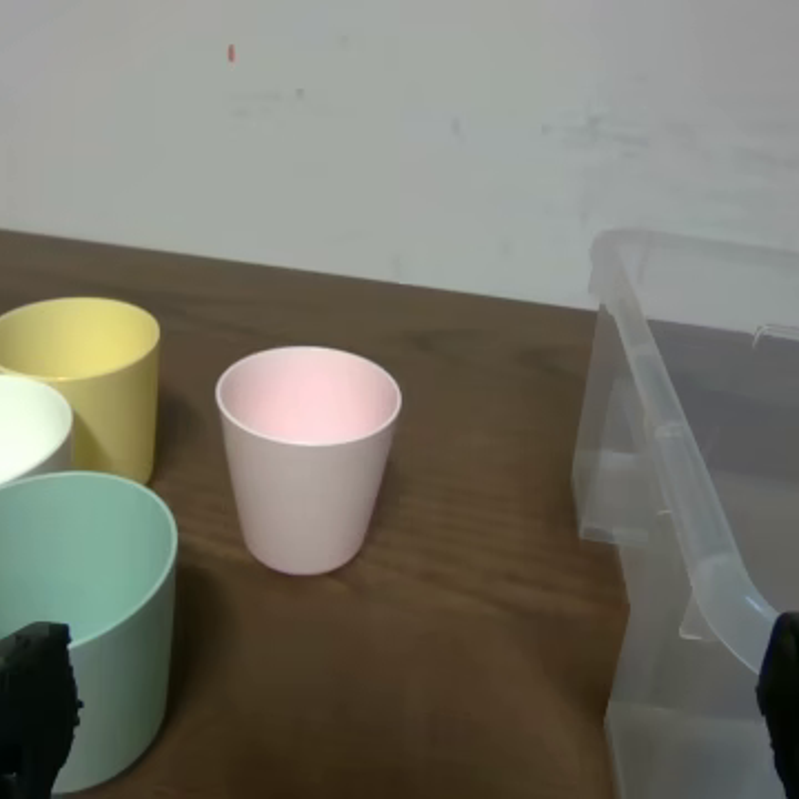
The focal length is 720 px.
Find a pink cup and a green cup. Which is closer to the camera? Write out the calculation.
Pink cup: at (307, 400), depth ≈ 34.3 cm
Green cup: at (56, 551), depth ≈ 25.5 cm
Compare the depths: 25.5 < 34.3
Closer to the camera: green cup
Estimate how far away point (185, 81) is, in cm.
55.9
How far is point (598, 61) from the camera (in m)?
0.514
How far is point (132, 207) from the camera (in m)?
0.618
